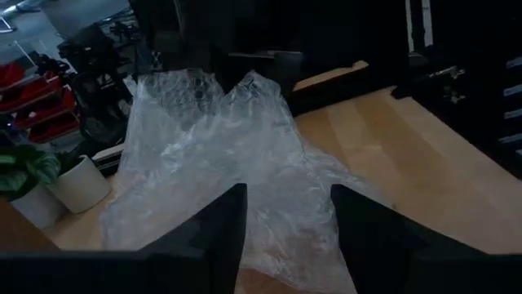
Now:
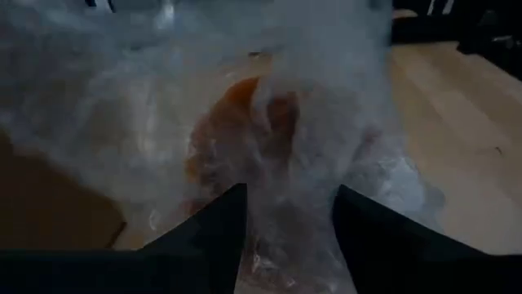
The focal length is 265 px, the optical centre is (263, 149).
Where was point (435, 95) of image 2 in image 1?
[355, 152]
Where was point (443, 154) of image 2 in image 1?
hidden
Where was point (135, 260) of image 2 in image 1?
on the gripper
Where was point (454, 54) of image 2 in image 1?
[386, 100]
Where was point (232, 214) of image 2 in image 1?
on the gripper
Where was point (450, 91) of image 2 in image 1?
[371, 144]
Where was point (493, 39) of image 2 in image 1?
[429, 76]
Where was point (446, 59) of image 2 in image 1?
[379, 108]
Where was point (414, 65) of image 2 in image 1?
[347, 122]
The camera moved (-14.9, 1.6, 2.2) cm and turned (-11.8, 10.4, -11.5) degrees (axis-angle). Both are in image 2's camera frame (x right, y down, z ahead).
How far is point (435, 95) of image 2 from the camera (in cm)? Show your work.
In image 1: (355, 152)
Lens distortion: small
Corrected for the turn = (355, 152) rotated by (11.8, -10.4, 11.5) degrees = (308, 111)
Disparity in x = 308 - 435 = -127 px
Pixels from centre = 308 - 263 = 45 px
Depth = (focal length · move right - pixels from centre · move ahead) / disparity = (265 · (-14.9) - 45 · 2.2) / (-127) = (-3948.5 - 99) / (-127) = -4047.5 / (-127) = 31.9 cm
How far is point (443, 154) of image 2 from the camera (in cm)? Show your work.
In image 1: hidden, so can't triangulate
Estimated depth ≈ 24.1 cm
